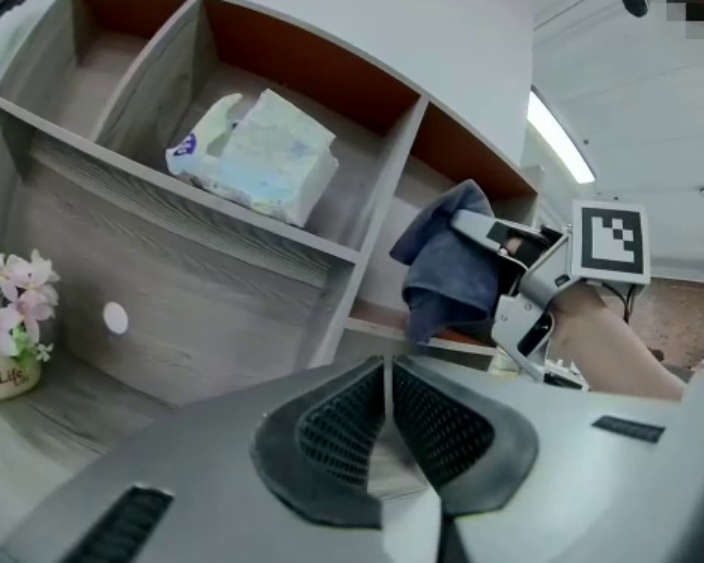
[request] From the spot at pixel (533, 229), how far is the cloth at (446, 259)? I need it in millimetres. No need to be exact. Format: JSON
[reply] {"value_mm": 89}
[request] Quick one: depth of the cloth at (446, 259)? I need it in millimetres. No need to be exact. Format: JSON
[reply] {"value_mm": 216}
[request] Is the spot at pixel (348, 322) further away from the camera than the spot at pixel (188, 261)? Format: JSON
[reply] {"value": false}
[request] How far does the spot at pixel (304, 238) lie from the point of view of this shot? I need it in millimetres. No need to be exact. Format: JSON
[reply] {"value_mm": 207}
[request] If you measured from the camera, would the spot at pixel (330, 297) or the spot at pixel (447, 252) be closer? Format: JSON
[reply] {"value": "spot at pixel (447, 252)"}
